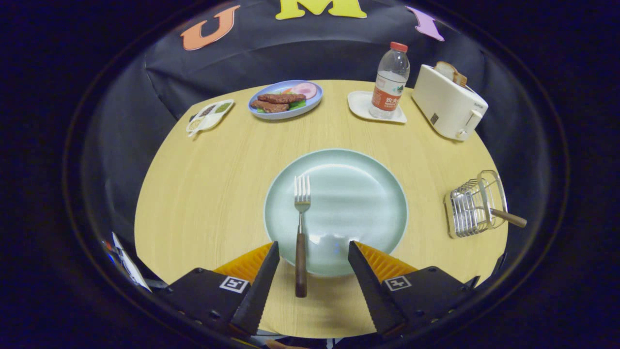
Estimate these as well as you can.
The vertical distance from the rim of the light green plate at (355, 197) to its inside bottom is 2 cm.
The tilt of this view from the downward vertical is 29°.
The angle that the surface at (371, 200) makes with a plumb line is 86°.
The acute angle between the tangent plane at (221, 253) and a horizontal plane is 0°.
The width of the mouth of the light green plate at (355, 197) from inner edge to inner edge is 20 cm.
